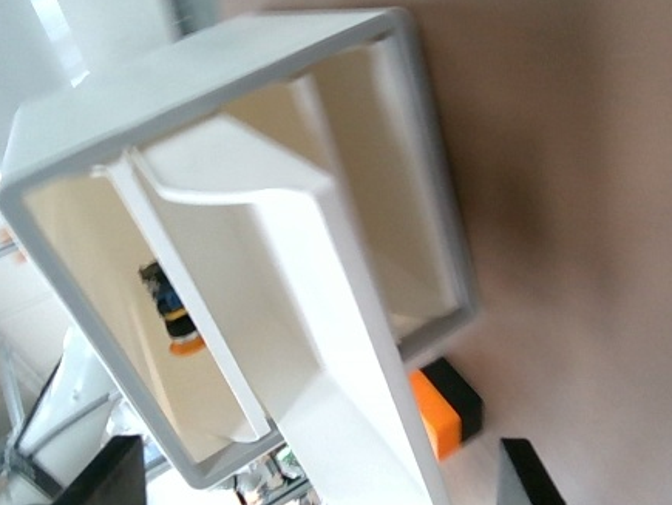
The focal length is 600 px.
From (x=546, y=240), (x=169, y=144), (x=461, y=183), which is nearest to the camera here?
(x=169, y=144)

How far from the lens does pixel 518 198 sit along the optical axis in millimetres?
420

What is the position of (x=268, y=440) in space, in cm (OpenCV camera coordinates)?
(-5.8, 16.2, 51.9)

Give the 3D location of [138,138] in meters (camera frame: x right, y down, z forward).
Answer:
(-0.120, -0.070, 0.369)

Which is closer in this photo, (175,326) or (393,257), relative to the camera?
(175,326)

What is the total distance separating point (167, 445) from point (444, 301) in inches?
10.60

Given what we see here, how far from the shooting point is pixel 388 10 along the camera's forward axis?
0.418m

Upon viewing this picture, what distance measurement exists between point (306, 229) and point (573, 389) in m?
0.297

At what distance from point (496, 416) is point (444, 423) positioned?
0.190 feet

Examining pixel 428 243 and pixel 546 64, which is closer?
pixel 546 64

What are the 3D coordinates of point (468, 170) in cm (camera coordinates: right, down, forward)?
(10.3, -6.3, 45.9)

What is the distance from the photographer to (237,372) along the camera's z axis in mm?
444

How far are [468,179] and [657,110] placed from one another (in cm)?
19.2

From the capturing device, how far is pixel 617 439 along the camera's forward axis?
0.453 metres

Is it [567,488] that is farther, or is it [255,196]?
[567,488]

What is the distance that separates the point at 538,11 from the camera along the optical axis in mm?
320

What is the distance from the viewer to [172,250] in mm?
392

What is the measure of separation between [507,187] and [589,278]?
86 millimetres

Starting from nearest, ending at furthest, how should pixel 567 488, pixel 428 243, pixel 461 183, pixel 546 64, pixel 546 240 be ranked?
pixel 546 64, pixel 546 240, pixel 461 183, pixel 428 243, pixel 567 488

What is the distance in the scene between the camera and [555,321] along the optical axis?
1.484 feet

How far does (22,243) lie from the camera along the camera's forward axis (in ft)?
1.206

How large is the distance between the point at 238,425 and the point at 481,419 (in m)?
0.292

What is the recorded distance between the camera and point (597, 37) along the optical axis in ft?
0.964
